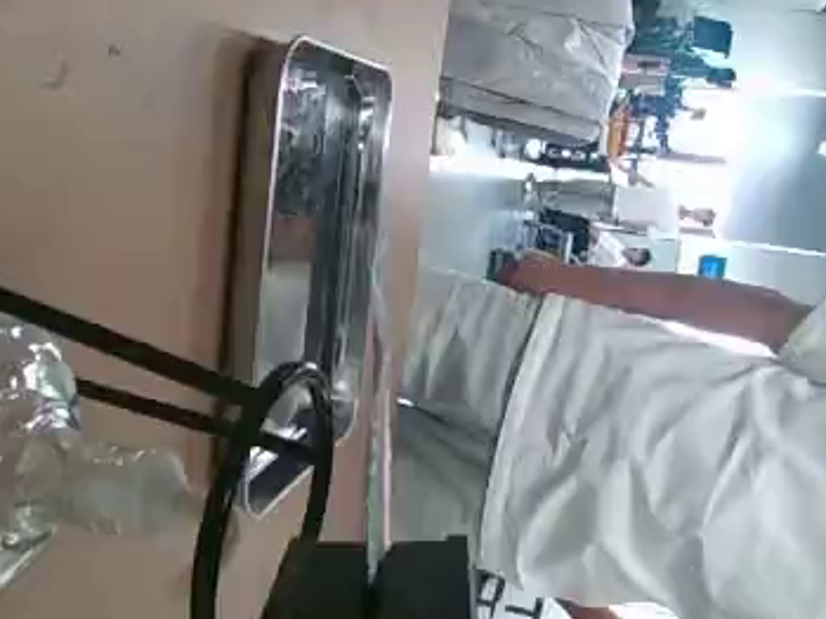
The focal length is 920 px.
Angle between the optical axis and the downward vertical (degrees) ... 78
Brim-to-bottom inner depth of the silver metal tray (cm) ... 2
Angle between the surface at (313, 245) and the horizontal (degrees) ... 0
